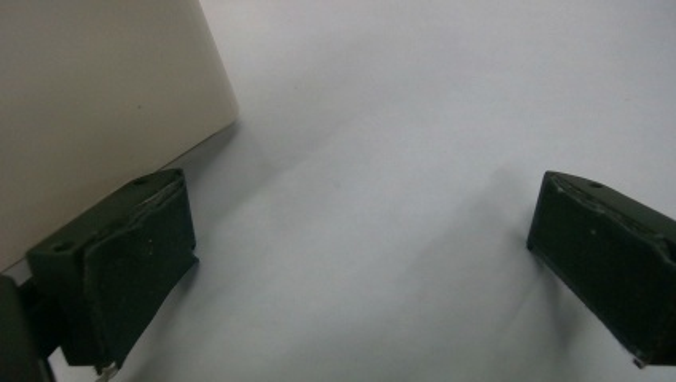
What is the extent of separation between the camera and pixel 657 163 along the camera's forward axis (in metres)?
0.111

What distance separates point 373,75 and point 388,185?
0.042 m

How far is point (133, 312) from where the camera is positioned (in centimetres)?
6.5

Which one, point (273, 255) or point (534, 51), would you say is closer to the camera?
point (273, 255)

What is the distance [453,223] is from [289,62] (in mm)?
78

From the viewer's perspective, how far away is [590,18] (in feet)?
0.448

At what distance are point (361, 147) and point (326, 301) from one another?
1.88 inches

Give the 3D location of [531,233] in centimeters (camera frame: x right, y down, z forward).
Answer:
(5.2, 1.1, 9.2)

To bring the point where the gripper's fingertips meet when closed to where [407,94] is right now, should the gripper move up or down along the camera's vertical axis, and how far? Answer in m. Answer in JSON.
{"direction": "up", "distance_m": 0.028}

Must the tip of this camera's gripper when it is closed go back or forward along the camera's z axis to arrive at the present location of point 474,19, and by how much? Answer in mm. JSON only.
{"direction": "forward", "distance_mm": 26}

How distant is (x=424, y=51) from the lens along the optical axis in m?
0.126

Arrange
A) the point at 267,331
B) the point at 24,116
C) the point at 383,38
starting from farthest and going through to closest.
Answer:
1. the point at 383,38
2. the point at 267,331
3. the point at 24,116

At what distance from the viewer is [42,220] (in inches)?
2.95

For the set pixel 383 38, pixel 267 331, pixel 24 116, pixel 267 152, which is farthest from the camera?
pixel 383 38

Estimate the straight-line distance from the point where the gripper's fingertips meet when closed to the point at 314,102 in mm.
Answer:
29

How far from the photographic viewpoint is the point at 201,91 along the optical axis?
91 millimetres

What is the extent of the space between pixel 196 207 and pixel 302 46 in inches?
2.68

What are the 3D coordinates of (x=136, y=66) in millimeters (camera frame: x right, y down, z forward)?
(-43, -27, 73)

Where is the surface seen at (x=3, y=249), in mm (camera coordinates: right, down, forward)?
(-72, 12, 74)

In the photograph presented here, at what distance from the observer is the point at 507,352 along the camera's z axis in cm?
8.7

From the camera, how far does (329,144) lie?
0.109m

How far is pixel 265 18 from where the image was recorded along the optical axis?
13.0cm

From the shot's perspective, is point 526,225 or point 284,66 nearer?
point 526,225

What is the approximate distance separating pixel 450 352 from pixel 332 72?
0.308 feet

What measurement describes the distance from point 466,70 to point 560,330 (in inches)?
3.43

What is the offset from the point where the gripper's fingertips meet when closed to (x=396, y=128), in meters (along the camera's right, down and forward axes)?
(0.014, -0.016, 0.005)

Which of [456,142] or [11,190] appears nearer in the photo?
[11,190]
